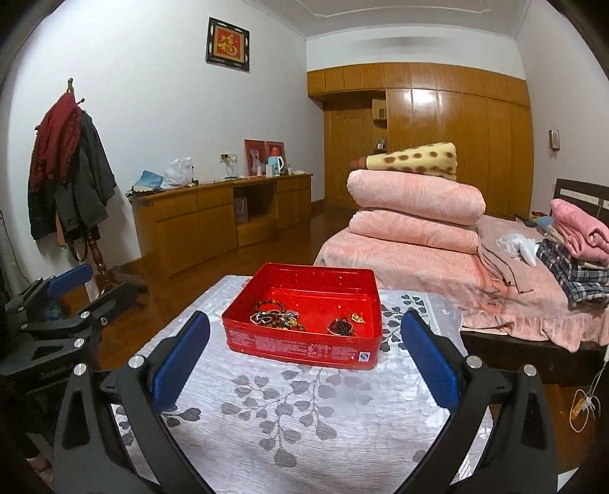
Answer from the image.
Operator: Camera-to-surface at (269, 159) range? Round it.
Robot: 2.5 m
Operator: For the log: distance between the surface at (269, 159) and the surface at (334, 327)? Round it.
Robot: 2.4 m
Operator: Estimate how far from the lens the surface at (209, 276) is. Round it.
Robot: 1.6 m
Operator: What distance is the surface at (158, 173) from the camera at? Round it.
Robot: 1.7 m
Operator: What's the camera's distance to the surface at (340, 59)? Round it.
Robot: 2.8 m
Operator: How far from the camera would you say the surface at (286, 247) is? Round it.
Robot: 2.2 m
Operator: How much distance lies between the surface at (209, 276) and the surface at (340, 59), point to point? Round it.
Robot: 3.7 m
